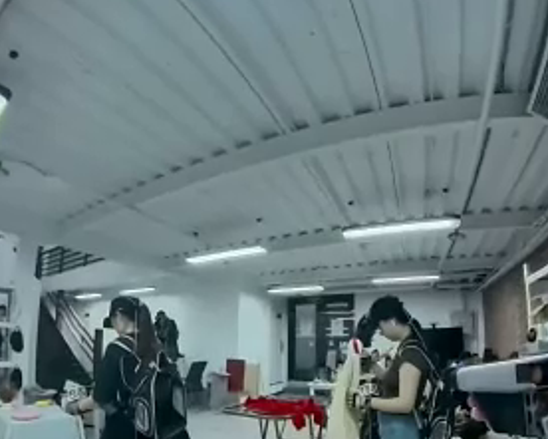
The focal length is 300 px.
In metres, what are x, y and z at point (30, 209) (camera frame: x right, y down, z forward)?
(-3.213, -0.330, 3.453)

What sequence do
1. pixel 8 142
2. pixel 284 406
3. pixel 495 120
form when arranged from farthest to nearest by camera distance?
pixel 8 142 > pixel 495 120 > pixel 284 406

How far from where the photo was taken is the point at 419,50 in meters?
1.732

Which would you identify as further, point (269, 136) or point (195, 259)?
point (195, 259)

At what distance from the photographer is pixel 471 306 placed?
14.697 feet

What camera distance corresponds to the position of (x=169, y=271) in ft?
17.334

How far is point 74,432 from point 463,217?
16.625 ft

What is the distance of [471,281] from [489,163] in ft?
9.245

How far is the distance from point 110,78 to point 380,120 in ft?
6.082

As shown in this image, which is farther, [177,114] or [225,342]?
[225,342]

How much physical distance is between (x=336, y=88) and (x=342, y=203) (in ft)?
5.904

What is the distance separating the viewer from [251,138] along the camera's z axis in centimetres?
258.1

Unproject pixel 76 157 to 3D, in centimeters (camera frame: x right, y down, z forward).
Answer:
(-182.3, -67.2, 261.4)

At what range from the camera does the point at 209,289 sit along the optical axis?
534.2cm

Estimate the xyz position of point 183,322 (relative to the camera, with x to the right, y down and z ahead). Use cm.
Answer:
(-172.0, 188.6, 525.6)

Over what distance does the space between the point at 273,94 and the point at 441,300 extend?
438.5 cm

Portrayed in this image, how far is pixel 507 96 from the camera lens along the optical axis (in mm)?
1827

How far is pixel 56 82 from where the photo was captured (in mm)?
1805

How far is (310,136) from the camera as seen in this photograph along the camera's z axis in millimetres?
2401

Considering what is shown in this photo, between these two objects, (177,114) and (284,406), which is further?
(177,114)

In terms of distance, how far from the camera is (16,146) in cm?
229.8

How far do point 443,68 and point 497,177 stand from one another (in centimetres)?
171.6

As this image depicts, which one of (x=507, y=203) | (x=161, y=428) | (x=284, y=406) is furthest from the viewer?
(x=507, y=203)
